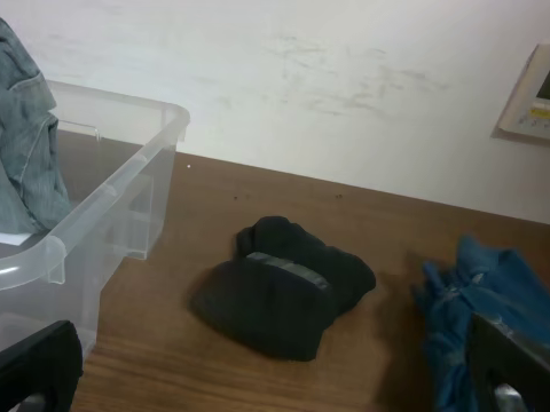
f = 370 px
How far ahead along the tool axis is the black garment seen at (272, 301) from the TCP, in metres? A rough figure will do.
Along the tool axis, the black garment seen at (272, 301) sits beyond the tool tip by 0.17 m.
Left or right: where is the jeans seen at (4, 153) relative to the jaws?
Aligning the TCP with the jeans seen at (4, 153) requires a shift to the left.
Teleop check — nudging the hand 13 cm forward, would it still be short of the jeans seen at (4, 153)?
yes
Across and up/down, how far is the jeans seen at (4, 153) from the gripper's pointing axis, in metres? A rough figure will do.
To center the jeans seen at (4, 153) on the tool axis, the gripper moves 0.22 m to the left and 0.02 m down.
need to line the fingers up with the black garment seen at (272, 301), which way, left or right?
In the photo, the black garment seen at (272, 301) is found to the right of the gripper.
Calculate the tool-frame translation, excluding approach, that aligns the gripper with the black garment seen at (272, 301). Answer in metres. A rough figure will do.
In the gripper's frame, pointing the fingers straight at the black garment seen at (272, 301) calls for a shift of 0.01 m to the right and 0.12 m down.
